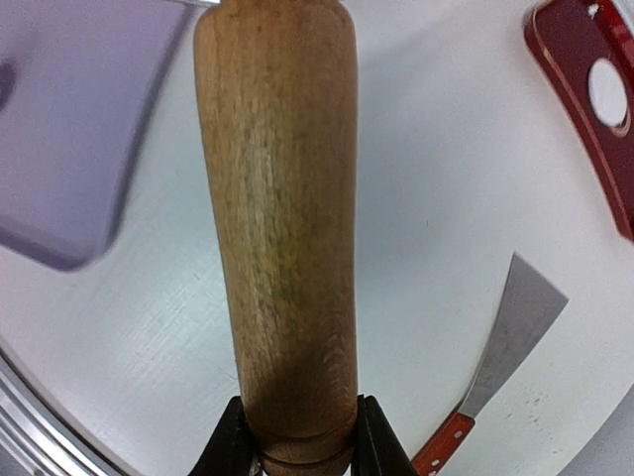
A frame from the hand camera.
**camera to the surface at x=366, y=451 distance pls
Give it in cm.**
6.7 centimetres

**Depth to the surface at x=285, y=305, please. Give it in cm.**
6.2 centimetres

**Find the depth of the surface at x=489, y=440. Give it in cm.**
24.0 centimetres

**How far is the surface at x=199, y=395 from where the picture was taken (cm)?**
21.0 centimetres

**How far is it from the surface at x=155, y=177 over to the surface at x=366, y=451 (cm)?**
18.7 centimetres

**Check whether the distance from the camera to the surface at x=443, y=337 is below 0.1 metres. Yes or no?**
no

